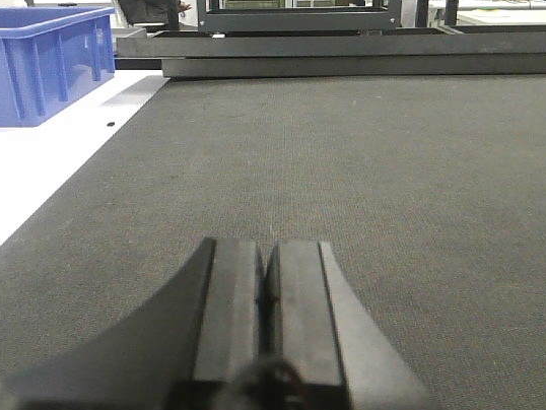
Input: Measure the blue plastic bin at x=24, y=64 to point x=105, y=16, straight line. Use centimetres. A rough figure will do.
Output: Roughly 36 centimetres
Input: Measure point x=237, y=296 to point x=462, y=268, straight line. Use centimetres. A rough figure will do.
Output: Roughly 32 centimetres
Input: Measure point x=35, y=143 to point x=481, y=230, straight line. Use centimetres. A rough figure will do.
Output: Roughly 65 centimetres
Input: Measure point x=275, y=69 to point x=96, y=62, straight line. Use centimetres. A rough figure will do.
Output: Roughly 40 centimetres
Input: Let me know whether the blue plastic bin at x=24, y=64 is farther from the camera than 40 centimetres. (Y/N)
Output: Y
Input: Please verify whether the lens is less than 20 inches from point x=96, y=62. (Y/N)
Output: N
